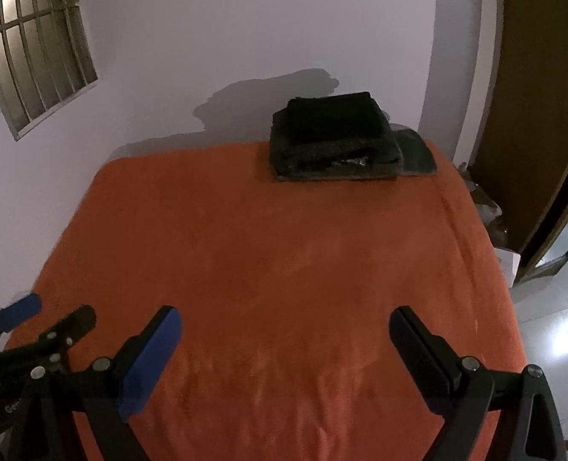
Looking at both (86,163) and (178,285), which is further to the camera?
(86,163)

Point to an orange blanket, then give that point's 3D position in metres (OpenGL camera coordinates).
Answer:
(278, 252), at (-0.014, -0.052, -0.620)

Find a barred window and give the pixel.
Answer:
[36, 61]

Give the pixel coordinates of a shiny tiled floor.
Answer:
[562, 329]

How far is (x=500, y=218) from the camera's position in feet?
2.711

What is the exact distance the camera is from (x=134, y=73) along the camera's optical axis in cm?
89.4

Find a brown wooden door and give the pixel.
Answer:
(541, 96)

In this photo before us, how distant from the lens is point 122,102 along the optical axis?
99.7cm

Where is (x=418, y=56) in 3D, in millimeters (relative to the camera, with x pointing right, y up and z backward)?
(542, 704, -780)

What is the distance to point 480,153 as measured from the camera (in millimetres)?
1004

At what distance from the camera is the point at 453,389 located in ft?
0.193

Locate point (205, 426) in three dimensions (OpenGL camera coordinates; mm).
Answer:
(-145, -359, -365)

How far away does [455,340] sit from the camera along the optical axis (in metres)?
0.420

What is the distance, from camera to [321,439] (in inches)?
13.47

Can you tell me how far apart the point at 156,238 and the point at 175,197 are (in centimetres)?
17.2

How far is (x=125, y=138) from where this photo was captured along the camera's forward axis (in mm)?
1148

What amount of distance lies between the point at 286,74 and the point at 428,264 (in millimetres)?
865

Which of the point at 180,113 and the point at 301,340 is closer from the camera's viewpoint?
the point at 301,340

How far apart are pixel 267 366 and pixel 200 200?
1.734ft

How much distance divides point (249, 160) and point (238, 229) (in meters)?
0.317
